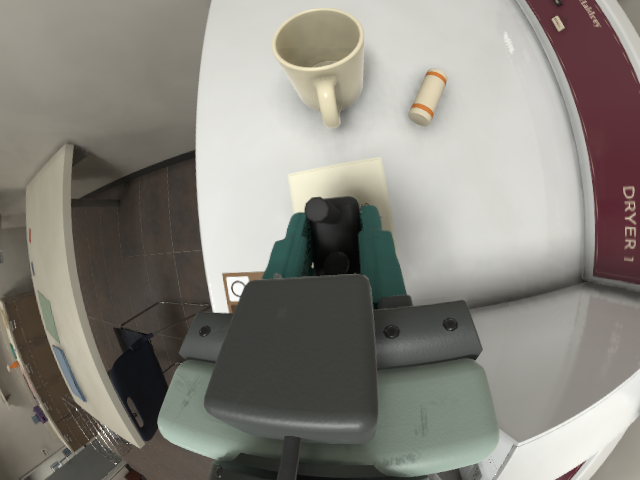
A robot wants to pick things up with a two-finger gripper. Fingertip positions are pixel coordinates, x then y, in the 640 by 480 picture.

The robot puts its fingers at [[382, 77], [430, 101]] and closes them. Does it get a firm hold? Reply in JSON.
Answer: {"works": false, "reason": "finger_hits_object"}

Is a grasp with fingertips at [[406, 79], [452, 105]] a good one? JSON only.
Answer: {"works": true}

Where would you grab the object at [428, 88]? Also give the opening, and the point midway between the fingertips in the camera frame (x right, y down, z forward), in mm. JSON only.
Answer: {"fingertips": [[408, 89], [445, 108]], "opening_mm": 47, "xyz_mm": [122, -160, 228]}

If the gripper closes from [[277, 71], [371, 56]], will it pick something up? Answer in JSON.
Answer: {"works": true}

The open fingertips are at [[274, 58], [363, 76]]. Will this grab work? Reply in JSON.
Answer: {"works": true}

